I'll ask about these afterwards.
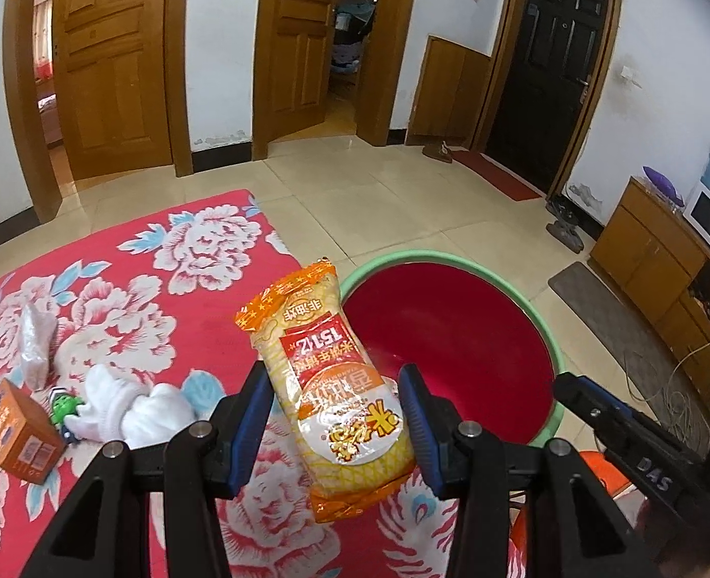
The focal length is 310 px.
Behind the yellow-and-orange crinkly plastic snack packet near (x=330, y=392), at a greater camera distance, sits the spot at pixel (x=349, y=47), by 2.94 metres.
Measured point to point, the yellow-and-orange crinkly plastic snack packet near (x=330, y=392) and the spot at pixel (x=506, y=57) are 2.90 metres apart.
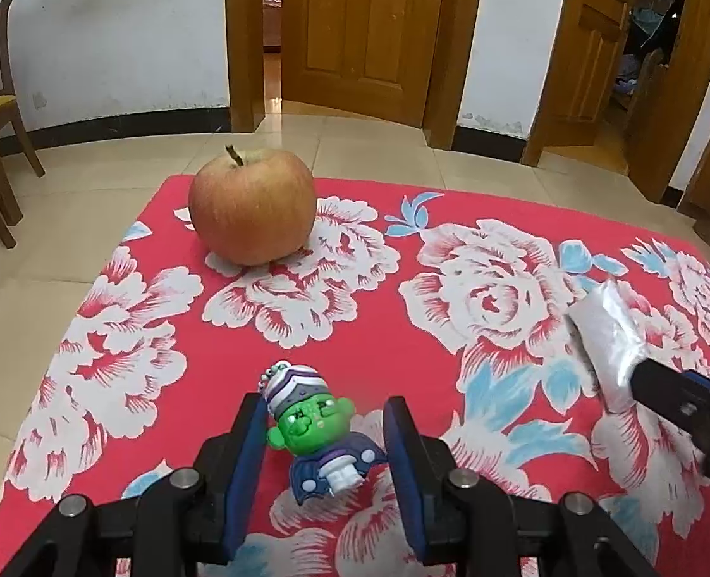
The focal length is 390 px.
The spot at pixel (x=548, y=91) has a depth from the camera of 1.42 metres.
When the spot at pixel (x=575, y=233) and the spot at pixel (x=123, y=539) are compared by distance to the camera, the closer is the spot at pixel (x=123, y=539).
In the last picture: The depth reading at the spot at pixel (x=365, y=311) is 0.20 metres.
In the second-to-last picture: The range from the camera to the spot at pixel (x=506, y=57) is 1.83 metres.
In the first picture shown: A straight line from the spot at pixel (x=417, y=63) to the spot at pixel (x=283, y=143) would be 1.09 metres long.
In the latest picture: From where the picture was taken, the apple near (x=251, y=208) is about 0.19 metres away.
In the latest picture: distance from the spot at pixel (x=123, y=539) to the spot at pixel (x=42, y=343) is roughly 1.08 metres
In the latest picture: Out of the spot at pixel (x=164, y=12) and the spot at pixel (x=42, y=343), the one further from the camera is the spot at pixel (x=164, y=12).
